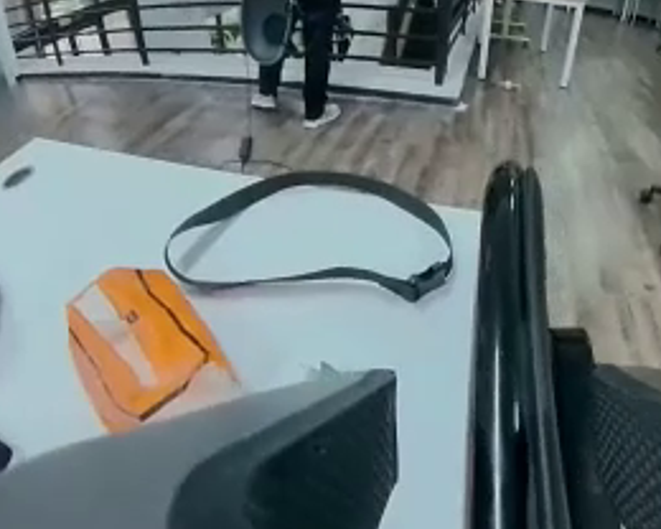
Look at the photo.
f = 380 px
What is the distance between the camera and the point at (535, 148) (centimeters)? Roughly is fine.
About 184 centimeters
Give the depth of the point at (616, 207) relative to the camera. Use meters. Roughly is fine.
About 1.43 meters
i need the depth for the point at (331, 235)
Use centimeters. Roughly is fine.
About 44 centimeters
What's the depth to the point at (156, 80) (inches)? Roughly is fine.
About 127 inches
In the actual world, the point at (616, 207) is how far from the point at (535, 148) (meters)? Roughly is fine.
About 0.61 meters
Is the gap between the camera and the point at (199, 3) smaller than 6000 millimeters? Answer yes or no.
Yes
